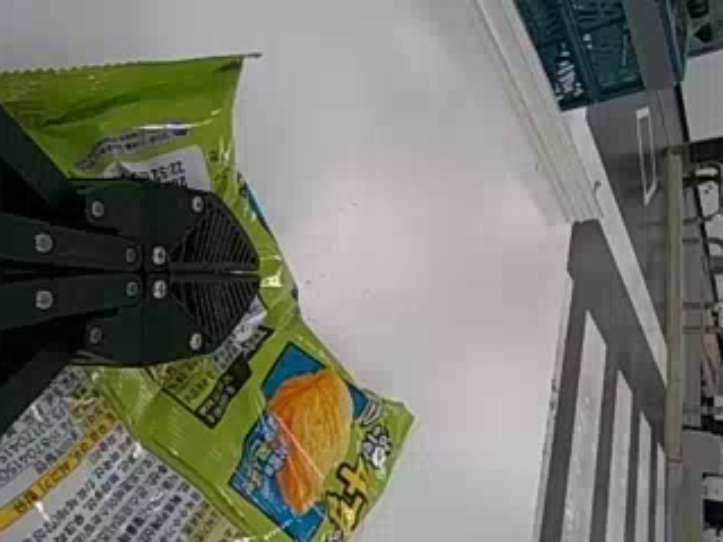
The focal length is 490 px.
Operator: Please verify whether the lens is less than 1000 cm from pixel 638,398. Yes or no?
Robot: yes
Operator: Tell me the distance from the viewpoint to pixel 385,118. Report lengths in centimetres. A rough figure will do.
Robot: 35
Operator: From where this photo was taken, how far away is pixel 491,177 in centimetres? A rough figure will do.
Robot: 47
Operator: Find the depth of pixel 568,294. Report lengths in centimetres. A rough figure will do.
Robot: 291
